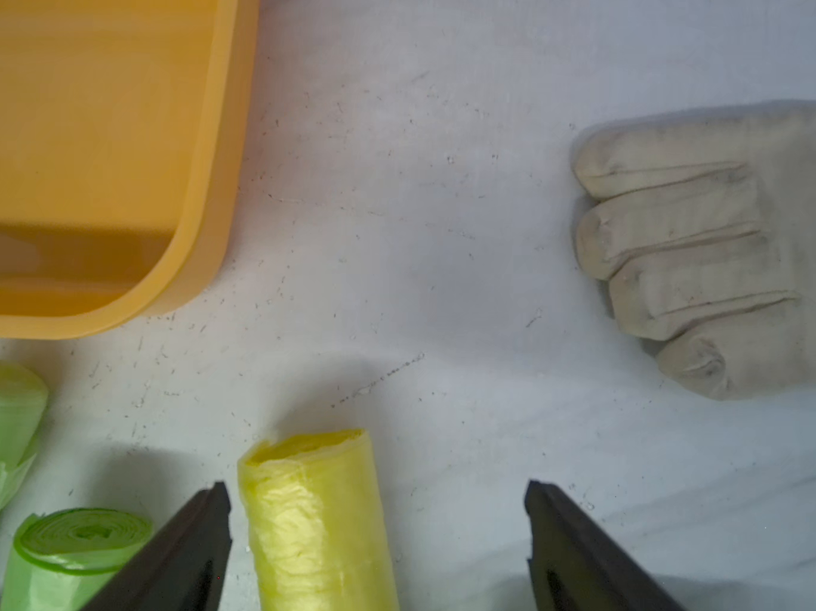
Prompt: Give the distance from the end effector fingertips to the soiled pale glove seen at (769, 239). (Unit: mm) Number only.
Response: 248

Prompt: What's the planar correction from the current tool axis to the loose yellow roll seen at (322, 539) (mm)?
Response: 20 left, then 65 down

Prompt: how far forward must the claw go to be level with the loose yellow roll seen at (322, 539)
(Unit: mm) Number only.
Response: 34

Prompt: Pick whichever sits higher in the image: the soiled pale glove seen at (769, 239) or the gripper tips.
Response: the soiled pale glove seen at (769, 239)

